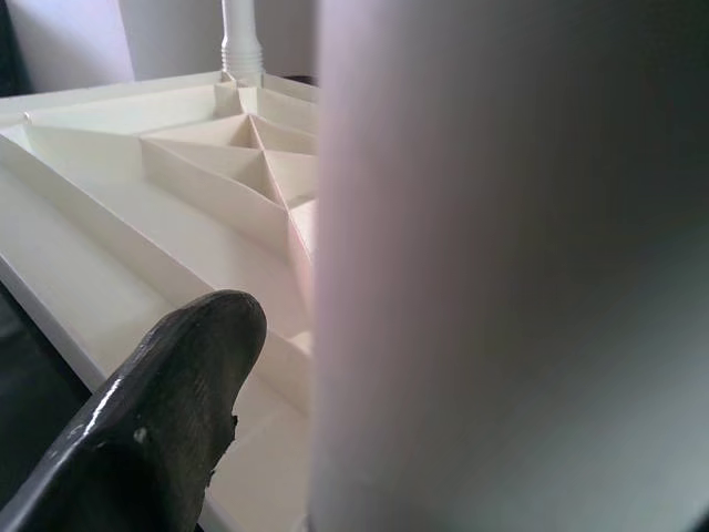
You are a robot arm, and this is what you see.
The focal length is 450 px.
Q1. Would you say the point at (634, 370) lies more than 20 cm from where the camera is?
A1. nope

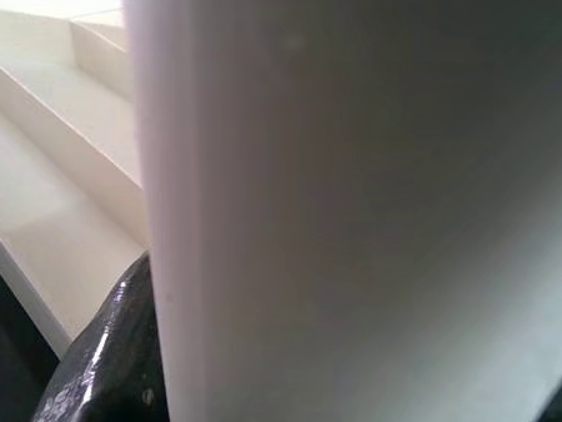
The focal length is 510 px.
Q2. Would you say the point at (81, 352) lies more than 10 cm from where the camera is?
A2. nope

